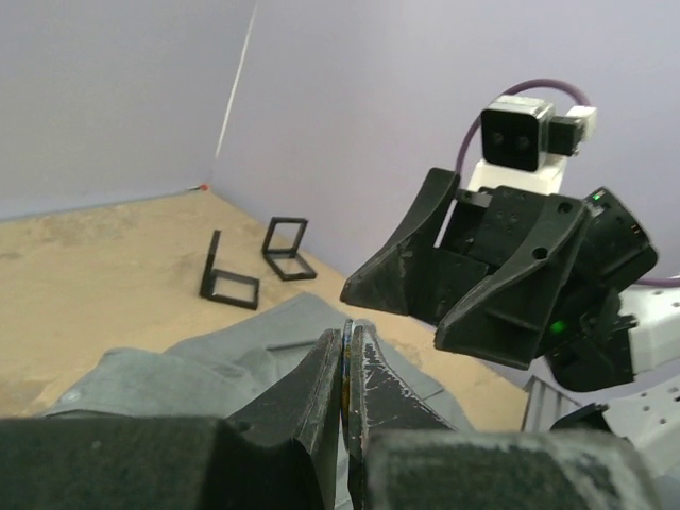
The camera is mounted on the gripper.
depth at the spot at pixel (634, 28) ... 557 millimeters.
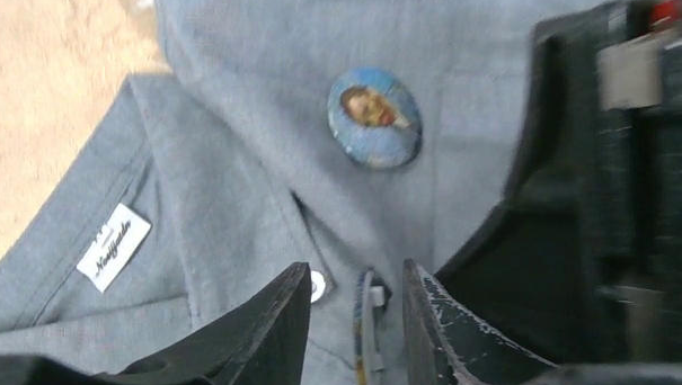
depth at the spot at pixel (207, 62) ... 199 millimeters.
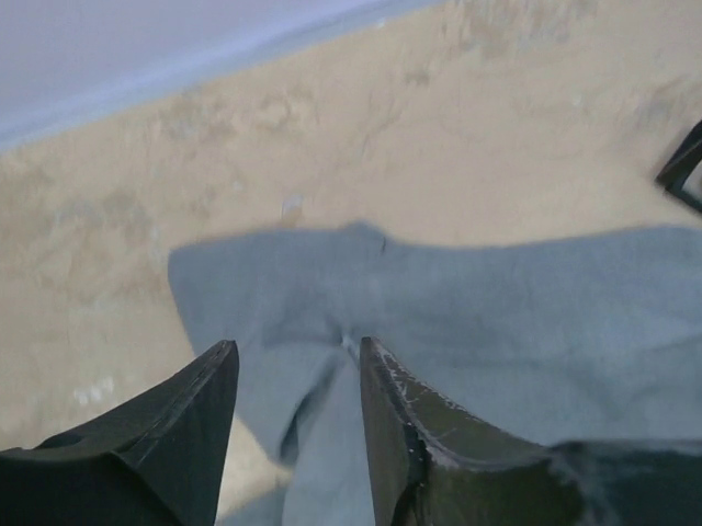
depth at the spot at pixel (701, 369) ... 343 millimeters.
